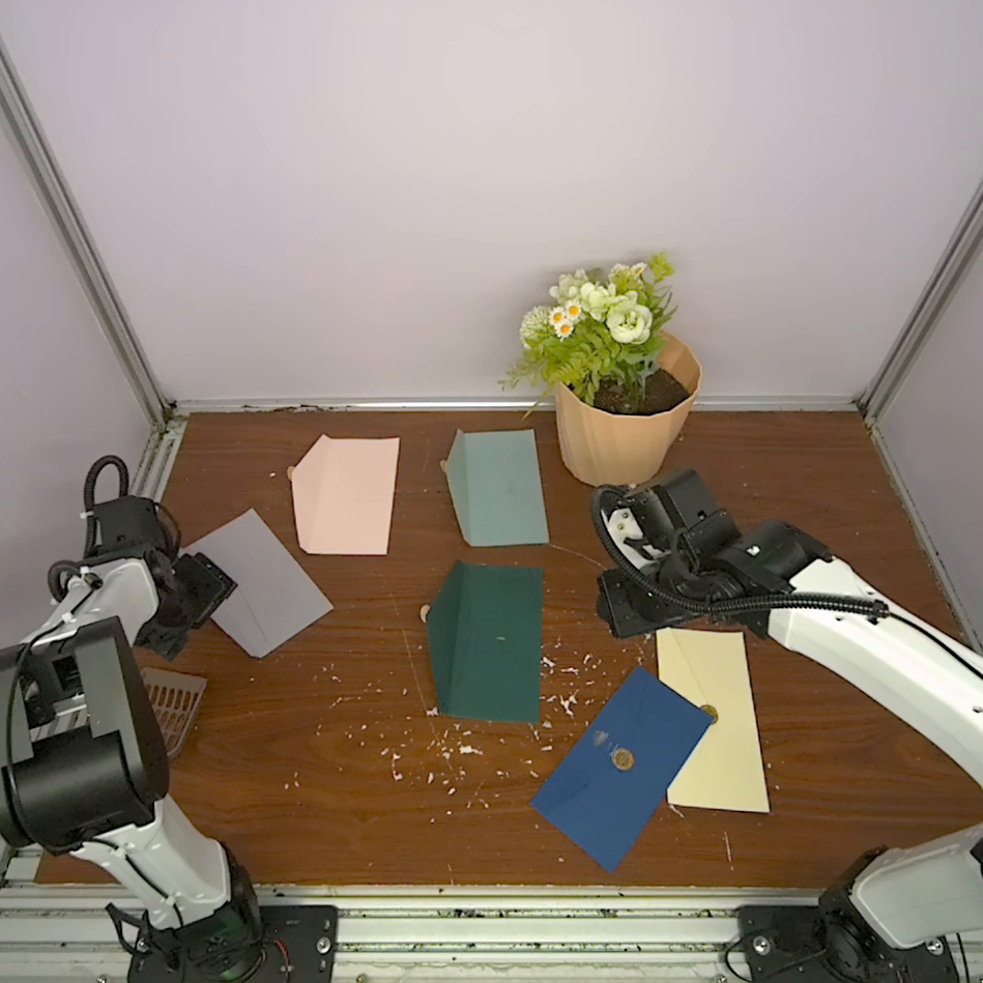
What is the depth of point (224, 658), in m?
0.948
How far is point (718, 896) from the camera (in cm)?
79.3
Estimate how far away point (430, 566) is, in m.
1.046
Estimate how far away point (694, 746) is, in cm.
87.4
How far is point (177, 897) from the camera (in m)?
0.597
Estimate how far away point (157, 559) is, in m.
0.717
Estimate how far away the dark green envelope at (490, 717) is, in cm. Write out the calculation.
Real span ≈ 12.7 cm
Edges: (438, 711), (542, 723)
Span in pixels = √((542 − 438)² + (723 − 711)²) = 105 px
Focal length ≈ 750 px
Distance = focal length × real span ÷ span in pixels = 750 × 12.7 ÷ 105 = 90.7 cm
